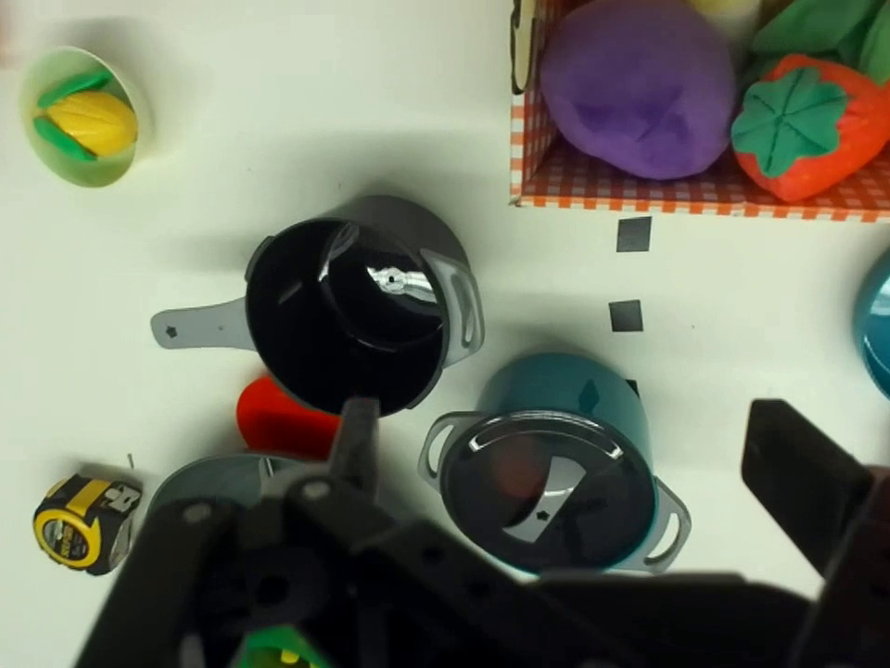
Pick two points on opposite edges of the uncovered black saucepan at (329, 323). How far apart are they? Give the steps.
Real span ≈ 11.2 cm
Edges: (270, 237), (391, 412)
Span in pixels = √((391 - 270)² + (412 - 237)²) = 213 px
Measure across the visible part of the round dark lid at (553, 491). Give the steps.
Real span ≈ 11.3 cm
Edges: (440, 491), (654, 491)
Span in pixels = 654 - 440 = 214 px
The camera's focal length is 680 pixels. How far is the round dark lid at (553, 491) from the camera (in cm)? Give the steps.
Distance = focal length × real span / span in pixels = 680 × 11.3 / 214 = 35.9 cm
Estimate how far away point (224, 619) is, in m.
0.109
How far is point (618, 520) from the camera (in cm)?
36.2
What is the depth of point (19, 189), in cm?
47.4
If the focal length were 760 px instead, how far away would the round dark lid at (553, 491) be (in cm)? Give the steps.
Distance = focal length × real span / span in pixels = 760 × 11.3 / 214 = 40.1 cm
